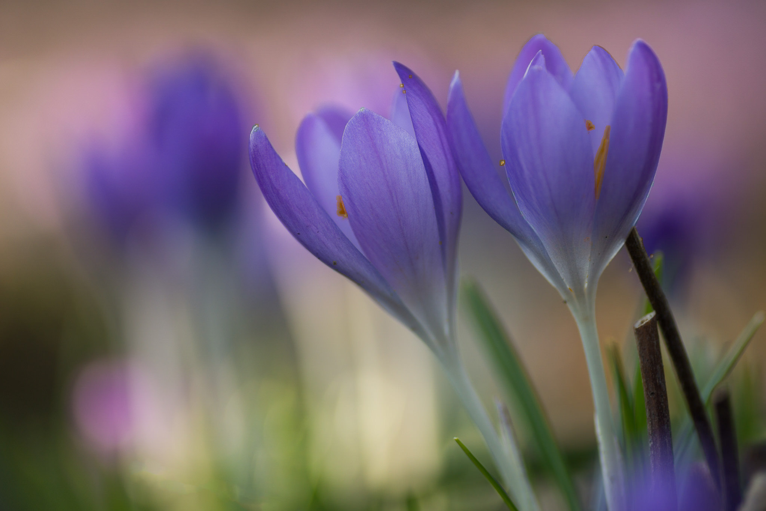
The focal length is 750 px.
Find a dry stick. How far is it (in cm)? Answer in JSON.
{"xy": [676, 352], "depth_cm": 12.1}
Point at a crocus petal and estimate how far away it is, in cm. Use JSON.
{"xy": [630, 154], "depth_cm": 10.9}
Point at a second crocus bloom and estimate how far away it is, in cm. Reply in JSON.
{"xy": [569, 157], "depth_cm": 11.0}
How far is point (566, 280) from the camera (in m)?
0.124
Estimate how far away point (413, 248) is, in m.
0.127
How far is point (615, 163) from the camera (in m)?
0.111
